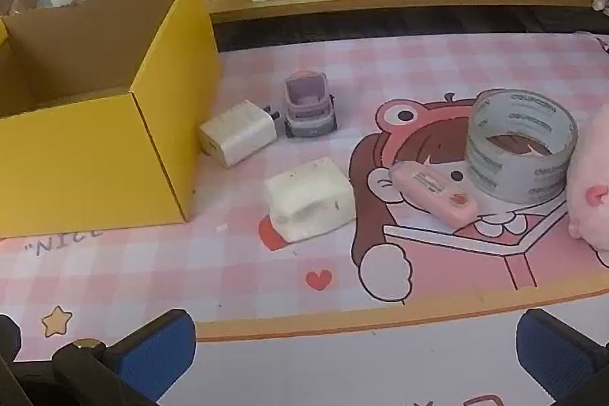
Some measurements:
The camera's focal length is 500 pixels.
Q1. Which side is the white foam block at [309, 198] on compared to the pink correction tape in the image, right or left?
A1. left

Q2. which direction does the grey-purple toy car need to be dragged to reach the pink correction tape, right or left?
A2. right

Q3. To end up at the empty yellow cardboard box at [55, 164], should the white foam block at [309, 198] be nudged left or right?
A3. left

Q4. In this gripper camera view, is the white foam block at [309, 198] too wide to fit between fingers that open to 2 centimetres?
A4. yes

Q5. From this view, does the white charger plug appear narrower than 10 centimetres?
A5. yes

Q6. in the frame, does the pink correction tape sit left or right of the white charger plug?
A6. right

